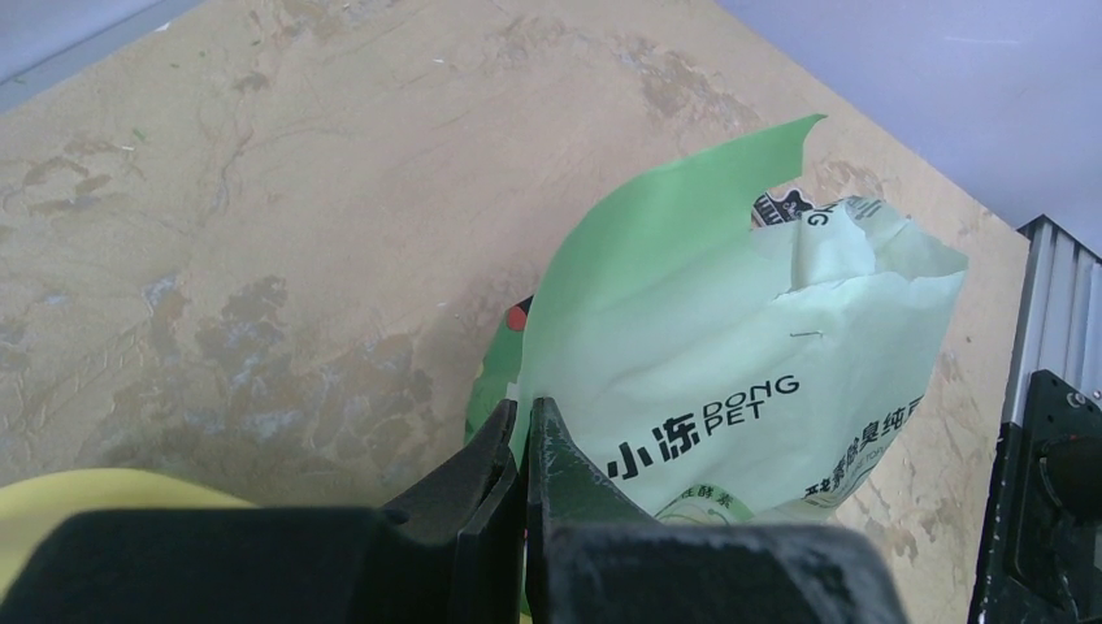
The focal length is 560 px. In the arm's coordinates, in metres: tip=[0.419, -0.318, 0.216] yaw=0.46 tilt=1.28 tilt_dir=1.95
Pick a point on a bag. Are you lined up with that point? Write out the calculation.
Bag: pixel (732, 345)
Spot straight below the gripper: (452, 503)
Offset right in the image ≈ 0.058 m
Offset up in the image ≈ 0.022 m
Image right, in the arm's axes = (cos(yaw), sin(yaw)) = (cos(0.46), sin(0.46)) = (0.896, 0.444)
Image up, in the arm's axes = (-sin(yaw), cos(yaw)) = (-0.444, 0.896)
Move = offset right × image right + offset up × image up = 0.058 × (0.896, 0.444) + 0.022 × (-0.444, 0.896) = (0.042, 0.045) m
Goal = tip + move = (0.419, -0.318) + (0.042, 0.045) = (0.461, -0.273) m
Distance to move = √(0.042² + 0.045²) = 0.062 m
Lined up (within 0.02 m)? 0.062 ≥ 0.02, so no
